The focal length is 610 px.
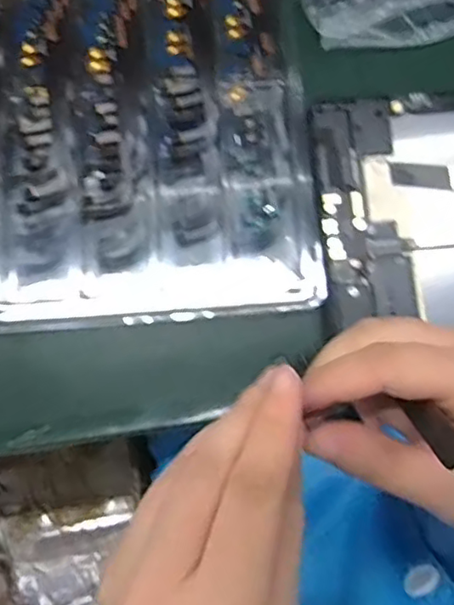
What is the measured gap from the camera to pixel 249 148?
34.7cm

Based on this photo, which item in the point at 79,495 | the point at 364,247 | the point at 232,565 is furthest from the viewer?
the point at 79,495

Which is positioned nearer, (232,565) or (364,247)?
(232,565)

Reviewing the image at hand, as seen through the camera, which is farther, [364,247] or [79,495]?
[79,495]

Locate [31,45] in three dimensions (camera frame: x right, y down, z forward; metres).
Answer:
(-0.119, -0.157, 0.349)

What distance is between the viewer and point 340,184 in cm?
32.8

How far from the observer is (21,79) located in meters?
0.347

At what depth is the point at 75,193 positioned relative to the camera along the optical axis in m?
0.339

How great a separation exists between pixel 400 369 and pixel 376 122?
0.171 meters

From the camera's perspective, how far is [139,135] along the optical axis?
1.116ft

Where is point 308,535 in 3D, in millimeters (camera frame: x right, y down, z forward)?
(48, 131, 385)

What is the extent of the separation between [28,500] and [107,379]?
59.6 cm

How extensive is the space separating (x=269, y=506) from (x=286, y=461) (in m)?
0.013

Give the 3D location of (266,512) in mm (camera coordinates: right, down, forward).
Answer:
(12, 59, 194)

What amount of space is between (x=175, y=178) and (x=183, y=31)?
97 millimetres

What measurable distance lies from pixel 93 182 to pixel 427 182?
0.616ft

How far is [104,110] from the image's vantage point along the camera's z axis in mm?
343

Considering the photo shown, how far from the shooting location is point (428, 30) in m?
0.356

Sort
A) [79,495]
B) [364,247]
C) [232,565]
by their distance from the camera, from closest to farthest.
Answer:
[232,565], [364,247], [79,495]

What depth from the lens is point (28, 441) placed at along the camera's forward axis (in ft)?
1.152

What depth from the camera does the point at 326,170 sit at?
332mm

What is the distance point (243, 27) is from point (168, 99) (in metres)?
0.070
